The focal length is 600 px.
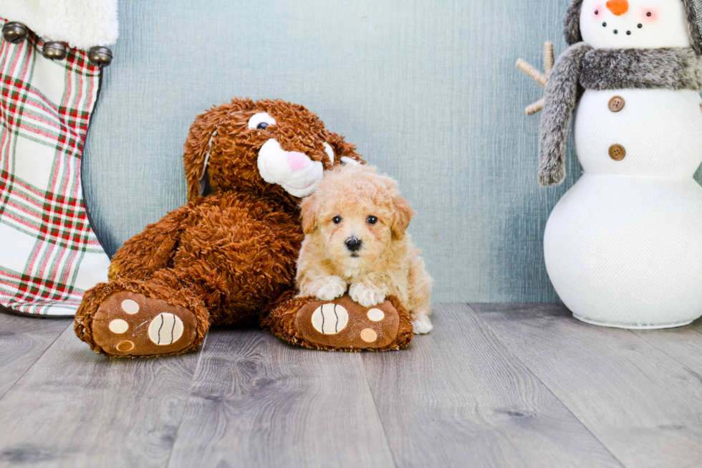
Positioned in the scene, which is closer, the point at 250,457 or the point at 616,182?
the point at 250,457

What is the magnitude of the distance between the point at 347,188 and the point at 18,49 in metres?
0.81

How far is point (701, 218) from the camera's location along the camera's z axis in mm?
1186

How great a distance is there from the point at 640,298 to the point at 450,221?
437 mm

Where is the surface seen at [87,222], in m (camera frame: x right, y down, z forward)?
(-0.58, -0.03, 1.32)

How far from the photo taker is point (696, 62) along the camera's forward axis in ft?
3.80

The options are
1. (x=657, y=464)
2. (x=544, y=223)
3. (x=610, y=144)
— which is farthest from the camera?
(x=544, y=223)

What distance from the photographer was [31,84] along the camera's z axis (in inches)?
50.5

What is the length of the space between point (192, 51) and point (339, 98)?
13.6 inches

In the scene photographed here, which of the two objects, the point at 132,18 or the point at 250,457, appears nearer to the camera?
the point at 250,457

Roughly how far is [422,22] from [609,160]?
0.52 meters

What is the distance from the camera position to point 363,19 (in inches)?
53.4

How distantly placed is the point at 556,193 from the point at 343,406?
2.86 ft

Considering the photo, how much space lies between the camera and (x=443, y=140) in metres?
1.39

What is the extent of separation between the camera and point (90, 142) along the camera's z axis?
4.41 ft

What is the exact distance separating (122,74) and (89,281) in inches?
18.3

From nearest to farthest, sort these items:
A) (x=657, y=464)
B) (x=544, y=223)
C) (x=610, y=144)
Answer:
(x=657, y=464) → (x=610, y=144) → (x=544, y=223)

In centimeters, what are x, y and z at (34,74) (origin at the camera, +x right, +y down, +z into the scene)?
(-68, -34, 129)

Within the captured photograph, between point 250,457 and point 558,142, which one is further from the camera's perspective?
point 558,142

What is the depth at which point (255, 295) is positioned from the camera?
1.13m

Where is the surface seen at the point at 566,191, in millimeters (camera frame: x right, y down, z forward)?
(501, -98, 1390)

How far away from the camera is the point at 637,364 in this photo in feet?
3.22

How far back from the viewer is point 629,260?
1159mm
